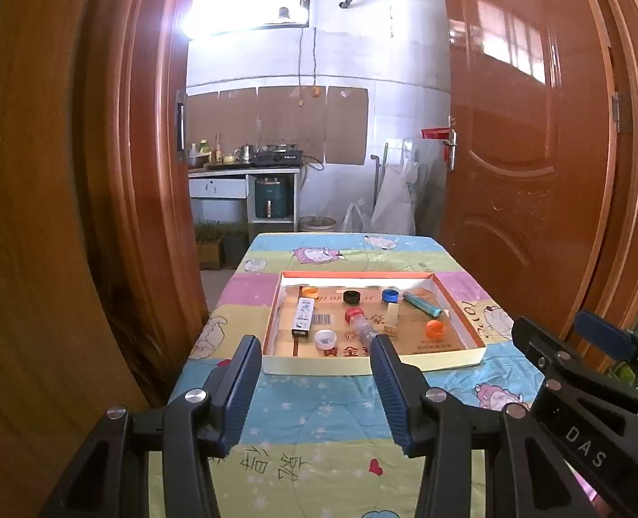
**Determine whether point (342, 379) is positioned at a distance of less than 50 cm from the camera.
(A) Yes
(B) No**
A

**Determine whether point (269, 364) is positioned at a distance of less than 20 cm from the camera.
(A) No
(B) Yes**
A

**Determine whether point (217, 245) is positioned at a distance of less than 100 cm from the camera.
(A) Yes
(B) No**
B

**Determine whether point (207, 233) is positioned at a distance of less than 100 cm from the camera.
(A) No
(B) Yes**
A

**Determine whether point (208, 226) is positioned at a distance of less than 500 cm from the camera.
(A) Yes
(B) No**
A

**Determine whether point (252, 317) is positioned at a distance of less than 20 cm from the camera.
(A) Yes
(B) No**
B

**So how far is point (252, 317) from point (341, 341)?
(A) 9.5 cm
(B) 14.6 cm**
B

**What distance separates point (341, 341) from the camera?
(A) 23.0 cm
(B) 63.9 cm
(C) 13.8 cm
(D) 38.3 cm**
D

